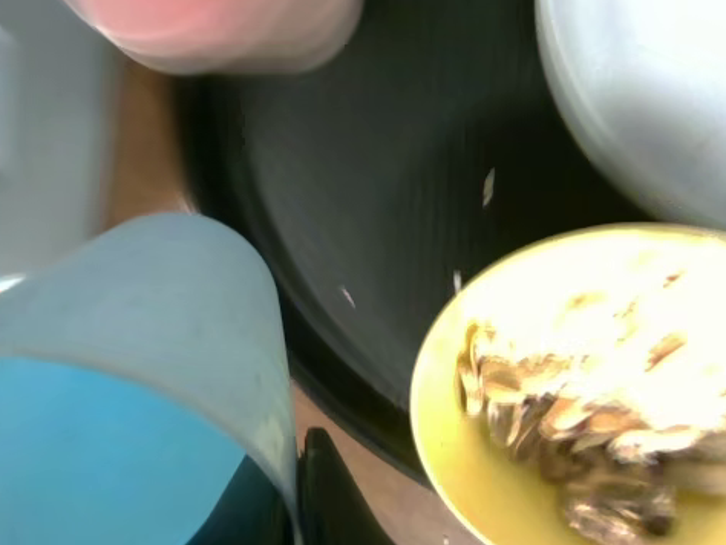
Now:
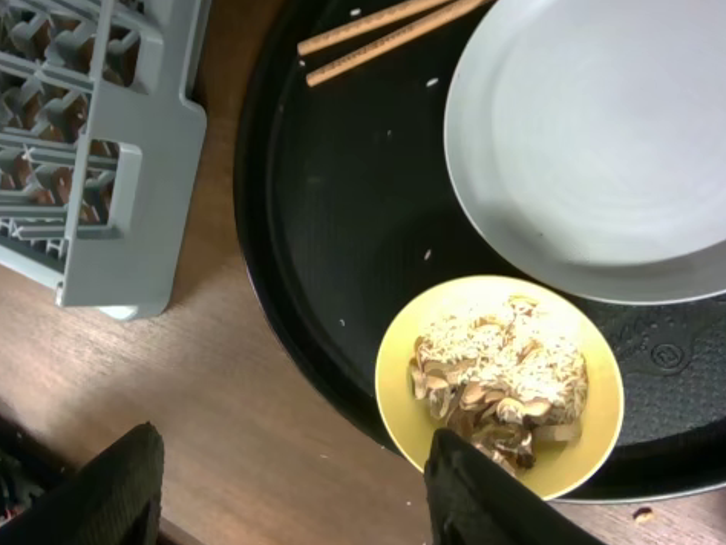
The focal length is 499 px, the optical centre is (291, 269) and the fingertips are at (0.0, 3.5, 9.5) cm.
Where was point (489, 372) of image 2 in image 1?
[597, 383]
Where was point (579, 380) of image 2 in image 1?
out of view
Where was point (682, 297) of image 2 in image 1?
out of view
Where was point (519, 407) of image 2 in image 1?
[652, 438]
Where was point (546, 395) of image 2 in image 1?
[693, 421]
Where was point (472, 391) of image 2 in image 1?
[565, 410]
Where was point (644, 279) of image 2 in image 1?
out of view
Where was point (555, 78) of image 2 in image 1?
out of view
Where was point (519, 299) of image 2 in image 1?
[652, 262]
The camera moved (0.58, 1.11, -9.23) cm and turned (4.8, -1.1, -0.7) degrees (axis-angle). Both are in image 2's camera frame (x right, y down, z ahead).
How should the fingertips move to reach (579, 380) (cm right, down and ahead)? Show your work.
Match in image 1: out of view, so can't triangulate
Depth by eye ≈ 26.6 cm
Right of the camera ≈ 15.6 cm
Down from the camera ≈ 6.0 cm
Offset = (right, down, depth) - fingertips = (15.6, 6.0, 26.6) - (0.0, 3.5, 9.5) = (15.6, 2.5, 17.1) cm
Is that point where the fingertips would close? no
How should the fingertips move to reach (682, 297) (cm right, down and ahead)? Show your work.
Match in image 1: out of view, so can't triangulate
Depth by eye ≈ 23.9 cm
Right of the camera ≈ 19.0 cm
Down from the camera ≈ 1.4 cm
Offset = (right, down, depth) - fingertips = (19.0, 1.4, 23.9) - (0.0, 3.5, 9.5) = (19.0, -2.1, 14.4) cm
Is that point where the fingertips would close? no
